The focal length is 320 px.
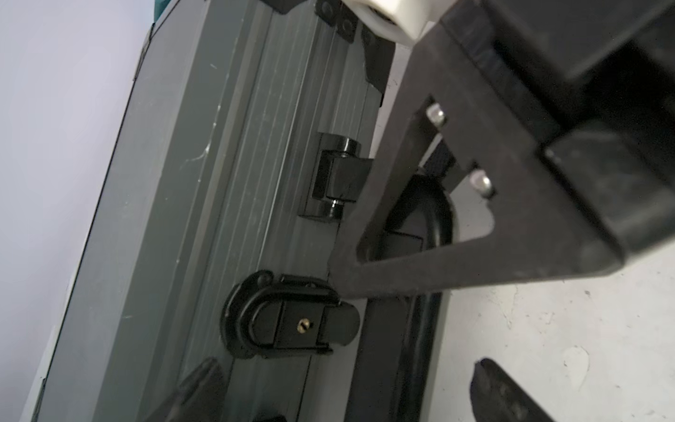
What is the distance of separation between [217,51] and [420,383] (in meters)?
0.128

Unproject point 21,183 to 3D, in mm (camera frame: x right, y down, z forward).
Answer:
(-424, -35, 449)

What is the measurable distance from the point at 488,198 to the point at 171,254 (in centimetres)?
10.2

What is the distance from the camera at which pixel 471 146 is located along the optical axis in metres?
0.073

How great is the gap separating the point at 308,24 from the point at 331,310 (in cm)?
11.4

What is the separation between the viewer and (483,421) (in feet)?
0.284

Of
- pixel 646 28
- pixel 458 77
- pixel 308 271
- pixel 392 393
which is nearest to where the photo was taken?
pixel 646 28

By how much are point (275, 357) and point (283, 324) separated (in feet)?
0.037

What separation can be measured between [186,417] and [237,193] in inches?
2.67

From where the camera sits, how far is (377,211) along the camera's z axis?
0.351ft

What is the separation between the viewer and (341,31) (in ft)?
0.478

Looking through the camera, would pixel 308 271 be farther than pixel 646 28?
Yes

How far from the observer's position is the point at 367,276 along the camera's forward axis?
0.105 meters

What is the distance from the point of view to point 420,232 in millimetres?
105

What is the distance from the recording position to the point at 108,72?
471 mm

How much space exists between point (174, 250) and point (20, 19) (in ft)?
1.613

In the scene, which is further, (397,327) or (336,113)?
(336,113)

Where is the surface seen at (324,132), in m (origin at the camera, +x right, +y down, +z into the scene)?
(-0.006, -0.034, 0.144)

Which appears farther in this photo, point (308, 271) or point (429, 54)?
point (308, 271)

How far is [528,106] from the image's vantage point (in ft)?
0.211

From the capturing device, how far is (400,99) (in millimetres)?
92

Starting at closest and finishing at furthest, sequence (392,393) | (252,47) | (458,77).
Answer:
(458,77) → (392,393) → (252,47)

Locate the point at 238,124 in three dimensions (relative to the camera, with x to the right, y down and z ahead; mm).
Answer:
(-37, -31, 121)
